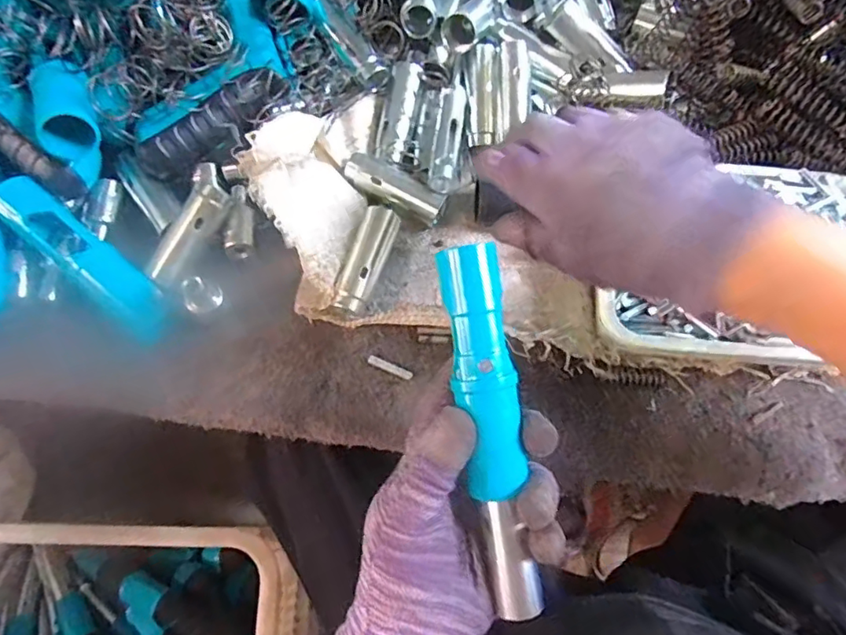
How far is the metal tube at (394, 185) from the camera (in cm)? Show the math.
Endpoints: (345, 162), (440, 211)
Real span ≈ 7.3 cm
Span in pixels = √((440 - 345)² + (211 - 162)²) = 107 px
Focal length ≈ 550 px
Depth = focal length · real span / span in pixels = 550 · 7.3 / 107 = 37.5 cm
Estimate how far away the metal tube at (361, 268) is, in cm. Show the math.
Endpoints: (388, 207), (341, 314)
Real span ≈ 7.4 cm
Span in pixels = √((388 - 341)² + (314 - 207)²) = 117 px
Depth = focal length · real span / span in pixels = 550 · 7.4 / 117 = 34.8 cm
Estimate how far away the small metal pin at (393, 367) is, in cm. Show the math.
Endpoints: (367, 357), (412, 378)
Real span ≈ 3.0 cm
Span in pixels = √((412 - 367)² + (378 - 357)²) = 50 px
Depth = focal length · real span / span in pixels = 550 · 3.0 / 50 = 33.0 cm
